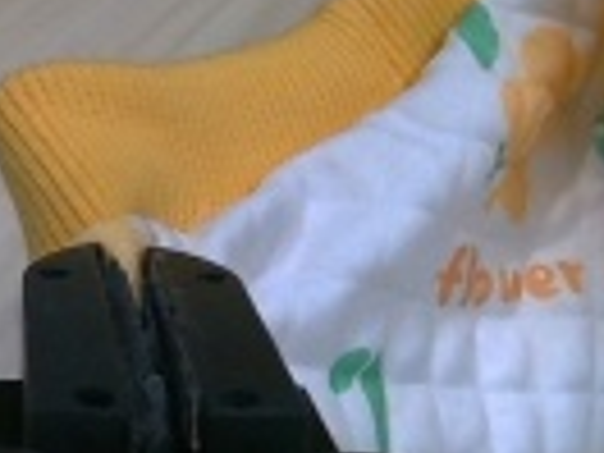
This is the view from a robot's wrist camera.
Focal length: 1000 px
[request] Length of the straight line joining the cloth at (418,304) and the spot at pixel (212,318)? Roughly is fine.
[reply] 0.04 m
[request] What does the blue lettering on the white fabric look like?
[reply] The lettering is orange, not blue.
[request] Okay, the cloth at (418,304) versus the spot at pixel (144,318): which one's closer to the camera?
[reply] The spot at pixel (144,318)
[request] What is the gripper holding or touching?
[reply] The gripper is at the edge of a white printed fabric with a yellow ribbed band, and seems to be pinching it.
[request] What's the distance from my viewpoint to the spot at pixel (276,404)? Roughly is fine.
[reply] 0.08 m
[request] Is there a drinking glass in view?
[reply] No, there isn't one.
